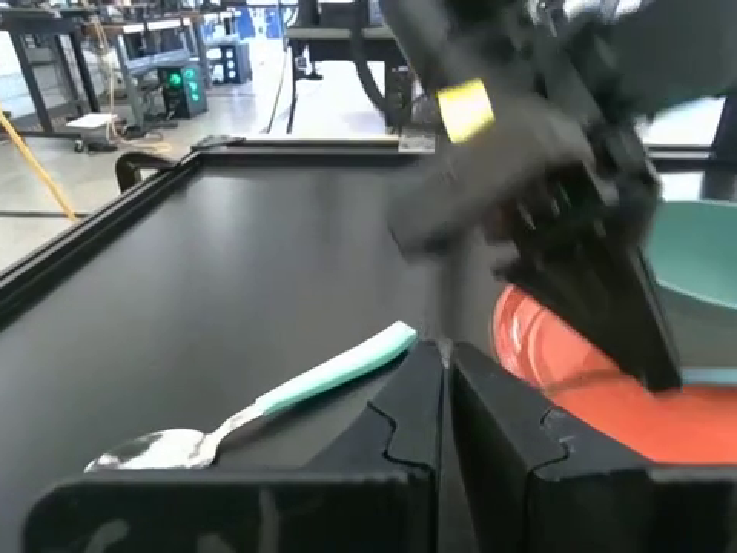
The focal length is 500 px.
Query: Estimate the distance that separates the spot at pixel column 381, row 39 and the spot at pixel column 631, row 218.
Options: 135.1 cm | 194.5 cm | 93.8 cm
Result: 93.8 cm
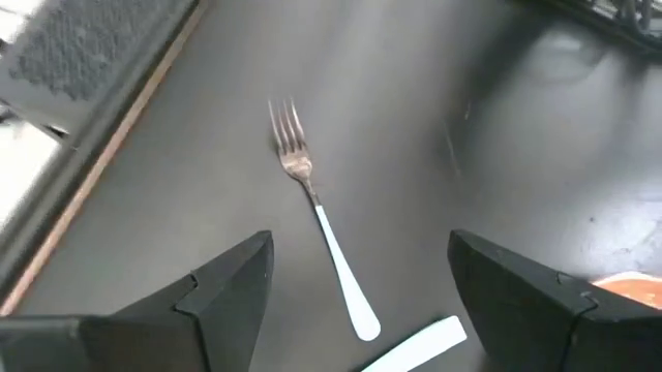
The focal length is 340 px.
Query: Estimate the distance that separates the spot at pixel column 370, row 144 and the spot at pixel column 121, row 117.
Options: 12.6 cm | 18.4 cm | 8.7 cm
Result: 18.4 cm
